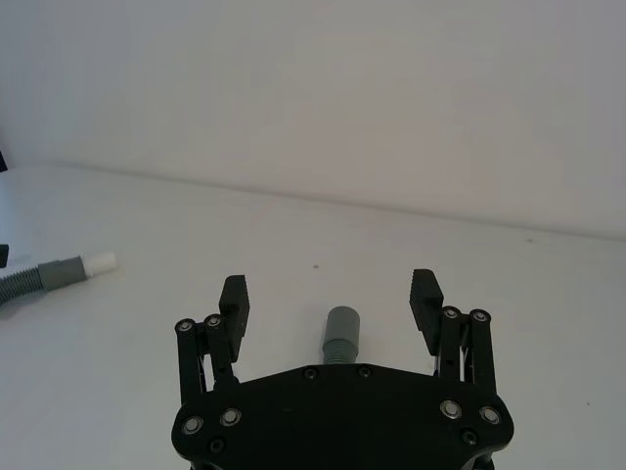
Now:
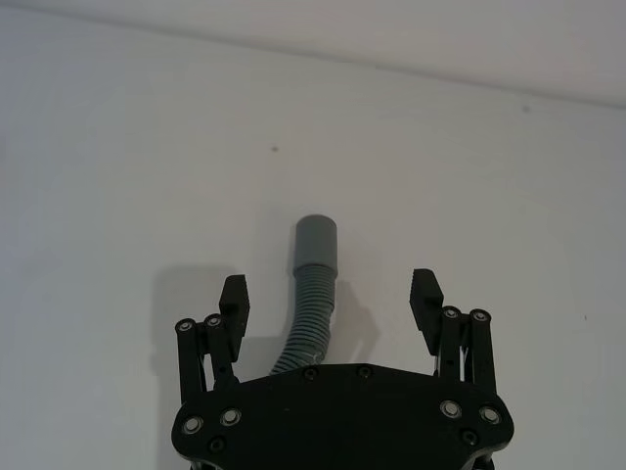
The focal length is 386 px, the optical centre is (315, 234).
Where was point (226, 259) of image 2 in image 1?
[267, 343]
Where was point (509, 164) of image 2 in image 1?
[508, 281]
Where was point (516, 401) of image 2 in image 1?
out of view
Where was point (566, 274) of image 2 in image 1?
[566, 368]
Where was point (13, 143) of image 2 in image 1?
[121, 261]
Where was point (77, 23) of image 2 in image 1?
[176, 187]
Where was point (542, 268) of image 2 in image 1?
[541, 362]
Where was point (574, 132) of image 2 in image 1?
[569, 257]
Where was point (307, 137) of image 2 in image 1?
[338, 260]
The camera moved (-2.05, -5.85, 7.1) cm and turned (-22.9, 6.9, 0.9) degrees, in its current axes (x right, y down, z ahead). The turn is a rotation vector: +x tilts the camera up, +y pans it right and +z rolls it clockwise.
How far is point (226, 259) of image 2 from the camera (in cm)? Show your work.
In image 1: (267, 343)
Lens distortion: small
Without the rotation = (267, 343) rotated by (22.9, -6.9, -0.9) degrees = (221, 187)
Parallax in y = 187 - 259 = -72 px
Pixels from centre = 187 - 234 = -47 px
Depth = (focal length * move down - pixels from centre * move ahead) / parallax = (386 * (-5.85) - (-47) * 7.1) / (-72) = (-2258.1 - (-333.7)) / (-72) = -1924.4 / (-72) = 26.7 cm
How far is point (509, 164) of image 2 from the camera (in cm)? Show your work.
In image 1: (508, 281)
Lens distortion: small
Without the rotation = (508, 281) rotated by (22.9, -6.9, -0.9) degrees = (457, 122)
Parallax in x = 457 - 509 = -52 px
Pixels from centre = 457 - 315 = 142 px
Depth = (focal length * move right - pixels from centre * move ahead) / parallax = (386 * (-2.05) - 142 * 7.1) / (-52) = (-791.3 - 1008.2) / (-52) = -1799.5 / (-52) = 34.6 cm
